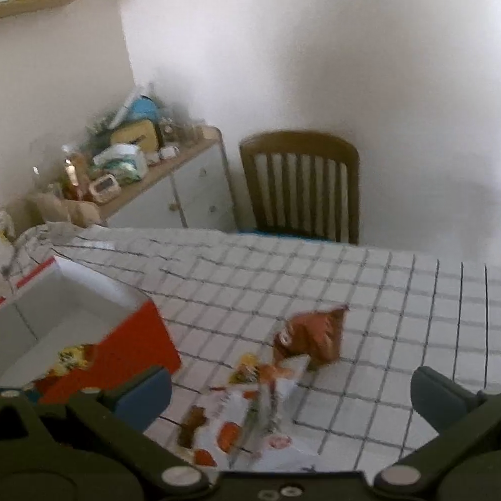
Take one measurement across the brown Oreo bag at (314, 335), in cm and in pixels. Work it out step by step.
Physical span ≈ 6.4 cm
Edges: (281, 330), (341, 340)
Span in the image = √((341 - 281)² + (340 - 330)²) = 61 px
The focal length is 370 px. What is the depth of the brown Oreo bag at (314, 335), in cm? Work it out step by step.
Distance = focal length × physical span / span in the image = 370 × 6.4 / 61 = 38.8 cm
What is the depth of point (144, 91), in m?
1.160
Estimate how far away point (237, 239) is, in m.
0.650
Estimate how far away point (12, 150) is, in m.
0.787
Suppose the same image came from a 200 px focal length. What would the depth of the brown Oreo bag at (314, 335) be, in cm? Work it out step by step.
Distance = focal length × physical span / span in the image = 200 × 6.4 / 61 = 21.0 cm
